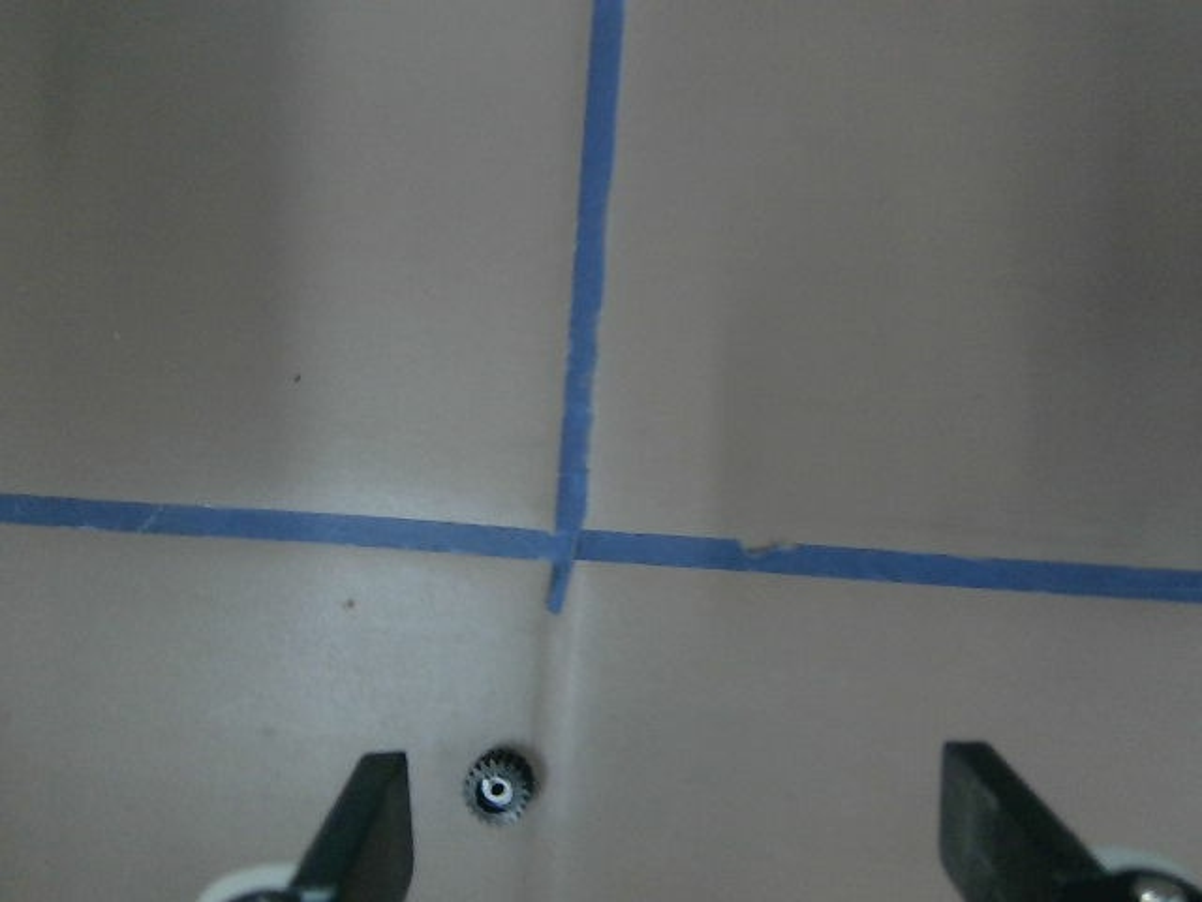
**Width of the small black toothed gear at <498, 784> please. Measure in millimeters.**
Measured across, the small black toothed gear at <498, 784> comes to 22 millimeters.

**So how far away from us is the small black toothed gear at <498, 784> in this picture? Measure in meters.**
The small black toothed gear at <498, 784> has a depth from the camera of 0.282 meters.

